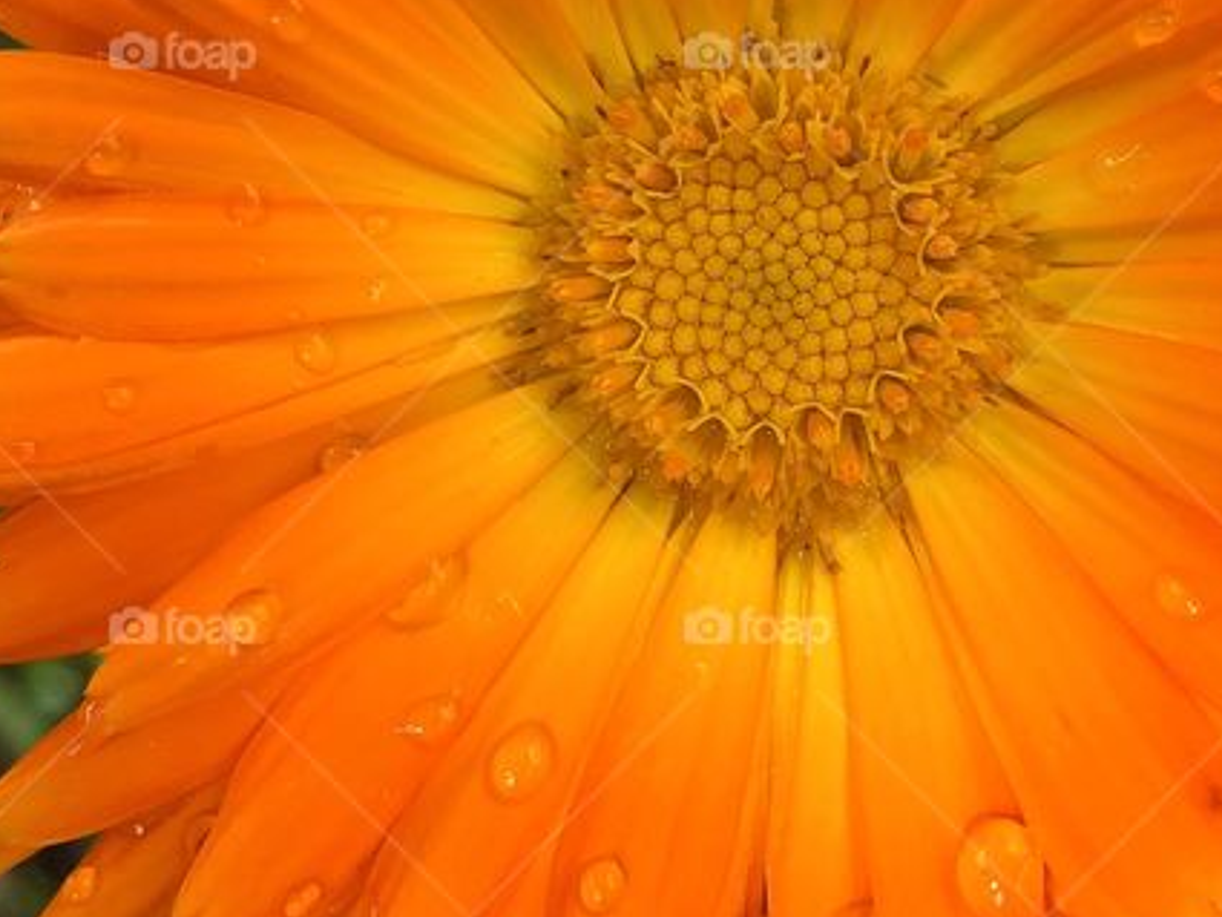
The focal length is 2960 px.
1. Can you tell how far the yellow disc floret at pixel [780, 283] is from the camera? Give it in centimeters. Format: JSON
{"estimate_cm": 9.2}
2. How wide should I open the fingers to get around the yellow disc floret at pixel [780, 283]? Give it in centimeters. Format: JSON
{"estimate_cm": 1.5}
